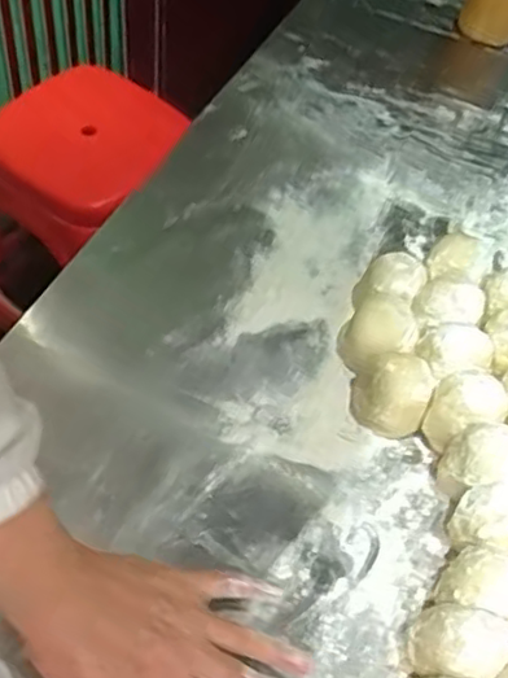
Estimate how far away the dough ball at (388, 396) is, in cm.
58.3
